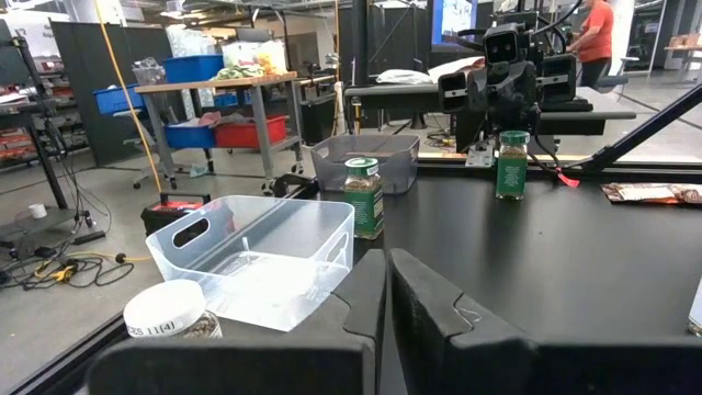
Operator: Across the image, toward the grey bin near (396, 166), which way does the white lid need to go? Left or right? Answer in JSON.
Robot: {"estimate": "right"}
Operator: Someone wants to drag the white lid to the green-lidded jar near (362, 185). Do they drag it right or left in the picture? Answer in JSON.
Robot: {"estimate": "right"}
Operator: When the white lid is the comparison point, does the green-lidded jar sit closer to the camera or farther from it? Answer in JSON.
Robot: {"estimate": "farther"}
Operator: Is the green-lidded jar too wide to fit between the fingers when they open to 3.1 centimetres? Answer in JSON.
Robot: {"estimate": true}
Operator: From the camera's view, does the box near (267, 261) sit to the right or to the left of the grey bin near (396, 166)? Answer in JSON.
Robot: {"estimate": "left"}
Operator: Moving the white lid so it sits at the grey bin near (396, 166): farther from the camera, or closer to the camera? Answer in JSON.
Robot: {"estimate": "farther"}
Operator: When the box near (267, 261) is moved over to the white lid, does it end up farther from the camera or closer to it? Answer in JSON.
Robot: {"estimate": "closer"}
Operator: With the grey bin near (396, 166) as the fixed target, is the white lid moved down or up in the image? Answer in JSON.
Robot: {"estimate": "up"}
